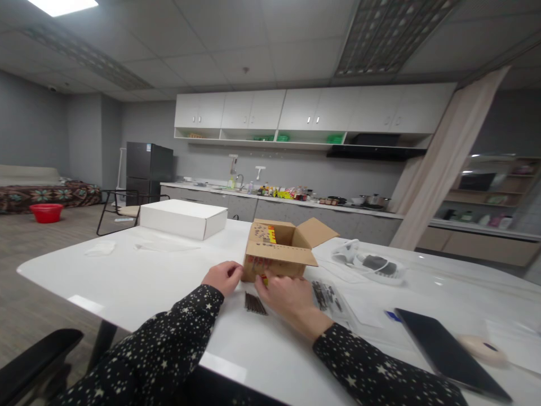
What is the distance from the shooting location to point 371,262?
25.63 inches

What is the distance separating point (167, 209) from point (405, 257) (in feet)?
3.42

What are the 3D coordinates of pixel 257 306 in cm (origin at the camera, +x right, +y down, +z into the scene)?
(-3.0, 30.1, 38.2)

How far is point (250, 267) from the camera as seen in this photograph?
44.5cm

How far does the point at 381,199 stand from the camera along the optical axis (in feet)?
8.97

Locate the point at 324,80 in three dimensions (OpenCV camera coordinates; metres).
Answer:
(0.560, -1.786, 2.146)

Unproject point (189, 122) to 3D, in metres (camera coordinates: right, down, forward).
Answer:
(-1.245, -1.647, 2.569)

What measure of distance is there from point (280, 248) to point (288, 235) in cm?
24.1

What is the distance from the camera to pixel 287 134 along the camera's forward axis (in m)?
2.56

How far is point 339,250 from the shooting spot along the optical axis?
2.528 ft

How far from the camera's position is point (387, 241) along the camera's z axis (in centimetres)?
248.6

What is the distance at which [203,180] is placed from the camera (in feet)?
9.94

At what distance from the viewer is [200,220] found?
0.66 m

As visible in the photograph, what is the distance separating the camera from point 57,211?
203.1 centimetres
